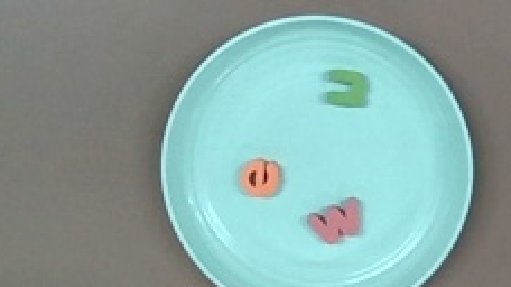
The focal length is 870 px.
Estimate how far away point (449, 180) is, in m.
0.561
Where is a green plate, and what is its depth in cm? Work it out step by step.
Location: (404, 140)
Endpoints: (160, 169), (474, 169)
Apparent span = 474 - 160 = 314 px
Actual span ≈ 20.1 cm
Depth = focal length × actual span / apparent span = 870 × 20.1 / 314 = 55.7 cm
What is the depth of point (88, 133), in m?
0.578
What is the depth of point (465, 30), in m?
0.563
